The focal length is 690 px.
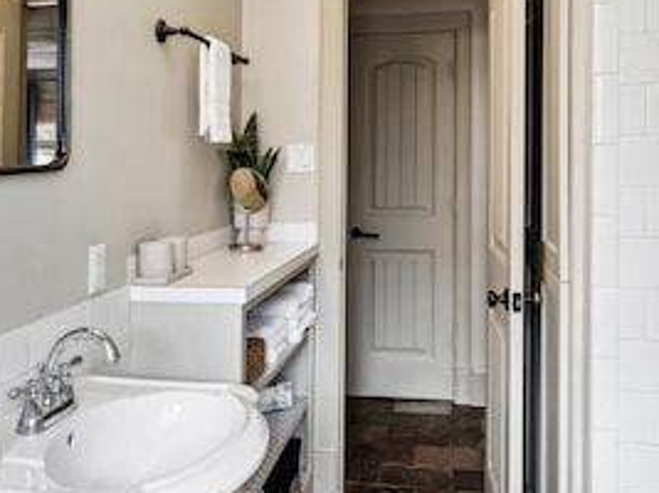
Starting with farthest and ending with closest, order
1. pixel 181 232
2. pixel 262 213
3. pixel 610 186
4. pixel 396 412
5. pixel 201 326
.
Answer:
pixel 396 412 → pixel 262 213 → pixel 181 232 → pixel 201 326 → pixel 610 186

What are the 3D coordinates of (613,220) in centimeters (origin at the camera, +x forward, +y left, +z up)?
(149, -61, 6)

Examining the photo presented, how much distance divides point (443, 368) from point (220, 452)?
305 cm

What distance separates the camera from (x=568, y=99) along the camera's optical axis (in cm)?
178

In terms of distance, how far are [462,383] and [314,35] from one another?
7.41ft

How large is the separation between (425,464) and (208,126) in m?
1.92

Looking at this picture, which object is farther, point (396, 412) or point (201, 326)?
point (396, 412)

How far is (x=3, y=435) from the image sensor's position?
136 centimetres

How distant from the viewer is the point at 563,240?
184cm

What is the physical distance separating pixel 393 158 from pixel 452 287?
0.83 meters

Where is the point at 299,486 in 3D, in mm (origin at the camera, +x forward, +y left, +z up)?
(2659, 114, -907)

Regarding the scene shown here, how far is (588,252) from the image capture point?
1.57 meters

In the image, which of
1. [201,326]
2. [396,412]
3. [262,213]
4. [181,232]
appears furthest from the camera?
[396,412]

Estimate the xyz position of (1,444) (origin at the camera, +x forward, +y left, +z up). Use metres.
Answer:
(1.32, 0.62, -0.38)

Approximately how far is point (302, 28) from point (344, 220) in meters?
0.81

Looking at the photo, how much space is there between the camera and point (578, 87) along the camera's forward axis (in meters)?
1.69

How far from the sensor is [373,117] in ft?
13.4

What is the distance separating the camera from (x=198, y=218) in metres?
2.43

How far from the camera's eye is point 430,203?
4081mm

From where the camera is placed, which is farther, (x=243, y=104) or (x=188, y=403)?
(x=243, y=104)

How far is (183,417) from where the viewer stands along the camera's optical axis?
1.51 m

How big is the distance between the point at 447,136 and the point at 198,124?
2.04 m

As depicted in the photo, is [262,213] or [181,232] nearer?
[181,232]
